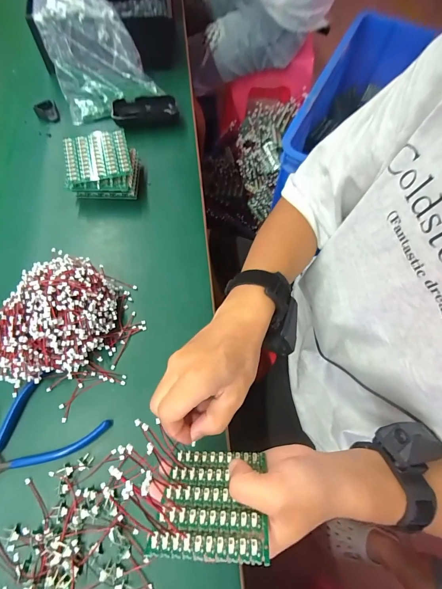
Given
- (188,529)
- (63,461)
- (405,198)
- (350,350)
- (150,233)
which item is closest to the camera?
(188,529)

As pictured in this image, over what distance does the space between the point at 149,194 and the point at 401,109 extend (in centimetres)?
34.6

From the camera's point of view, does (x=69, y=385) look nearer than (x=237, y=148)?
Yes

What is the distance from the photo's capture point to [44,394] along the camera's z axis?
1.121 feet

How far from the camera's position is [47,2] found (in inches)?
18.92

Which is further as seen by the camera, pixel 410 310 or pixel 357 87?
pixel 357 87

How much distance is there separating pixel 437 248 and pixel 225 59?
3.542 ft

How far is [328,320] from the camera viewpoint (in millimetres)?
365

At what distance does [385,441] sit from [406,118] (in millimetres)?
278

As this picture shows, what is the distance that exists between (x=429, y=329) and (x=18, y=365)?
39.9 centimetres

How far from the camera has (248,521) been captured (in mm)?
212

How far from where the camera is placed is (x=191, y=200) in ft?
1.593

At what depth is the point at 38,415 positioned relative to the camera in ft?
1.102

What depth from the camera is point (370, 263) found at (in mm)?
292

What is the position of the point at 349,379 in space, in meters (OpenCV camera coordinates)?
(0.173, 0.114, 0.400)

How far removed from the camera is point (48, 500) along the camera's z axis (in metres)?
0.301

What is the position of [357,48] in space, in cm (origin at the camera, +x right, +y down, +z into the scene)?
(38.5, -69.6, 84.2)

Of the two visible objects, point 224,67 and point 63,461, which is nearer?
point 63,461

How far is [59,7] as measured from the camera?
48.3 cm

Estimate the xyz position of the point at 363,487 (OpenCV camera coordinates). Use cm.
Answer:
(11.4, 15.4, 23.7)

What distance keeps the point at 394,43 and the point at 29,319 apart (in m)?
1.208

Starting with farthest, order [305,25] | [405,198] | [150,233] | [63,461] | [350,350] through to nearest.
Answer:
[305,25], [150,233], [350,350], [63,461], [405,198]

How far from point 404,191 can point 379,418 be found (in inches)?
10.94
